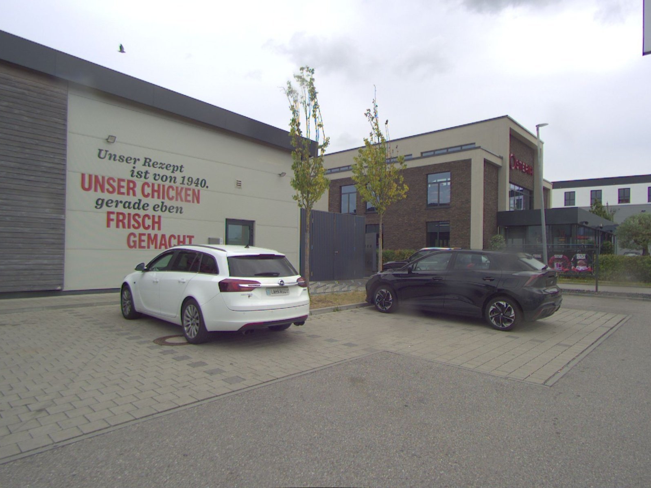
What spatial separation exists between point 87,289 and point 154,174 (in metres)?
3.79

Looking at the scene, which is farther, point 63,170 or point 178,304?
point 63,170

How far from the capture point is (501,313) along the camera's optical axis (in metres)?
7.55

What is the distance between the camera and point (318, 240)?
58.5 feet

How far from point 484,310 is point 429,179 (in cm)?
1831

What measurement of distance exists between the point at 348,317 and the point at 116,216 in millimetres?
7629

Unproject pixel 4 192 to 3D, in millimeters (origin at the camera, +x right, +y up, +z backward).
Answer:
(-7721, 1185, -9596)

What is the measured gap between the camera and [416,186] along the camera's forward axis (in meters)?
25.5

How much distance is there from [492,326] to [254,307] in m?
4.65

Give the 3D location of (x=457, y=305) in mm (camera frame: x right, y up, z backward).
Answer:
(2699, -1196, -8174)

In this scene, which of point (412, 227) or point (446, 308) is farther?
point (412, 227)

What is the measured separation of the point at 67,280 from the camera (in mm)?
10623

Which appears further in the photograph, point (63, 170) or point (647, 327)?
point (63, 170)

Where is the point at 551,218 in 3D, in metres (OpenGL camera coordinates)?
(13.02, 1.40, -23.19)

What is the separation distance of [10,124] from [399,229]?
68.4 feet

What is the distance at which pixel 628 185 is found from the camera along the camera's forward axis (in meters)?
71.2

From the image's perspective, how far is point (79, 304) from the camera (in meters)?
9.10

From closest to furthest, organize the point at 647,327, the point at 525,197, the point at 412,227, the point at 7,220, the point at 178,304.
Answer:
1. the point at 178,304
2. the point at 647,327
3. the point at 7,220
4. the point at 412,227
5. the point at 525,197

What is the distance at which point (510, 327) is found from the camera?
24.8 ft

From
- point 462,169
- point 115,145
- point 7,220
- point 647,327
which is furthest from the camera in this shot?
point 462,169

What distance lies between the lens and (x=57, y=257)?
409 inches

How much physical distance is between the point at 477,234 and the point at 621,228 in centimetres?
660

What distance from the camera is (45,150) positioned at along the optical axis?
10219mm
